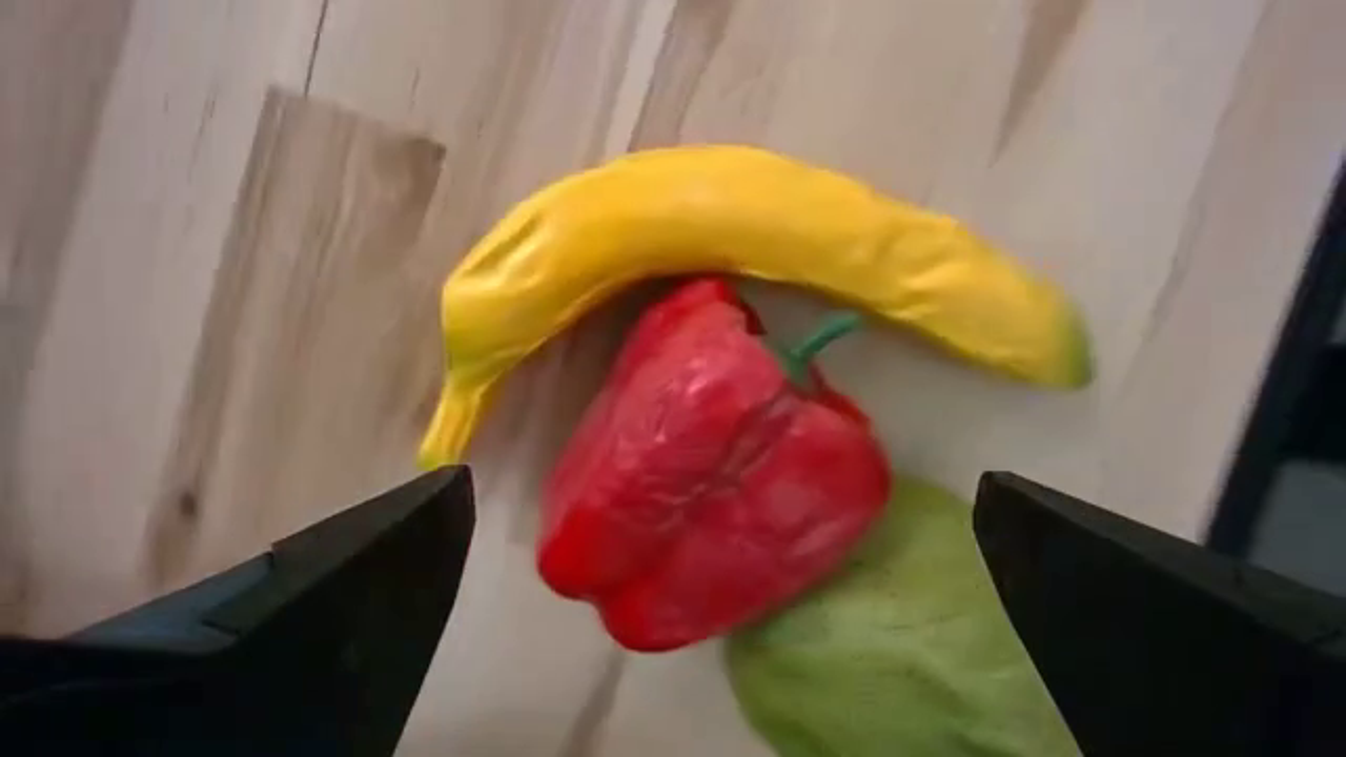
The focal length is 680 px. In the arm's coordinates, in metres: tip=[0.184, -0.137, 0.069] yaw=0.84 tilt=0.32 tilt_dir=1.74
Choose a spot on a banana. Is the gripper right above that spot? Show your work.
Banana: at (760, 240)
Where the gripper would land: (690, 455)
Error right in the image ≈ 0.021 m
Error up in the image ≈ 0.047 m
Image right, in the arm's axes = (cos(yaw), sin(yaw)) = (cos(0.84), sin(0.84)) = (0.667, 0.745)
Image up, in the arm's axes = (-sin(yaw), cos(yaw)) = (-0.745, 0.667)
Move = error right × image right + error up × image up = 0.021 × (0.667, 0.745) + 0.047 × (-0.745, 0.667) = (-0.021, 0.047) m
New position = tip + move = (0.184, -0.137) + (-0.021, 0.047) = (0.163, -0.090) m
Length of the move = √((-0.021)² + 0.047²) = 0.051 m
Lined up (within 0.02 m)? 0.051 ≥ 0.02, so no
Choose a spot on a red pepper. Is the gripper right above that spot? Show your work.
Red pepper: at (705, 484)
Where the gripper would land: (690, 455)
Error right in the image ≈ 0.004 m
Error up in the image ≈ -0.007 m
Image right, in the arm's axes = (cos(yaw), sin(yaw)) = (cos(0.84), sin(0.84)) = (0.667, 0.745)
Image up, in the arm's axes = (-sin(yaw), cos(yaw)) = (-0.745, 0.667)
Move = error right × image right + error up × image up = 0.004 × (0.667, 0.745) + (-0.007) × (-0.745, 0.667) = (0.008, -0.002) m
New position = tip + move = (0.184, -0.137) + (0.008, -0.002) = (0.192, -0.139) m
Length of the move = √(0.008² + (-0.002)²) = 0.008 m
Lined up (within 0.02 m)? 0.008 < 0.02, so yes
